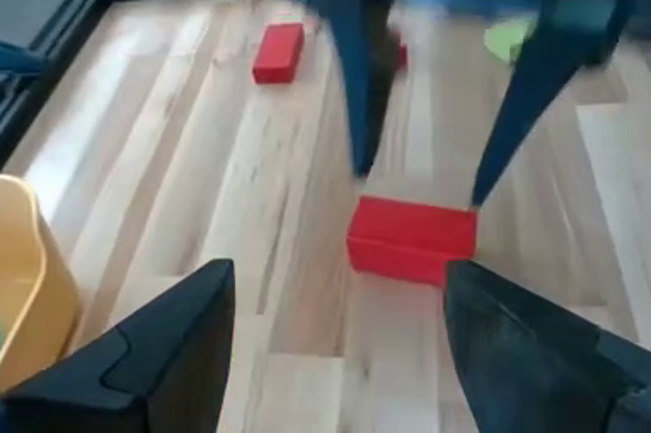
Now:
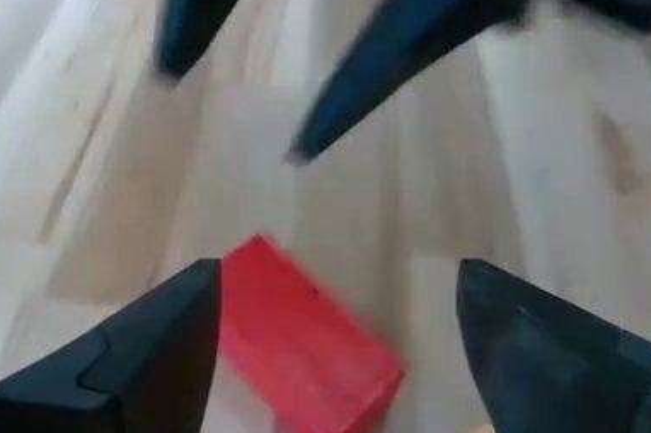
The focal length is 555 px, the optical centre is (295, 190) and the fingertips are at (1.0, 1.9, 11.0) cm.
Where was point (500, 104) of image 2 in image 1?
[595, 159]
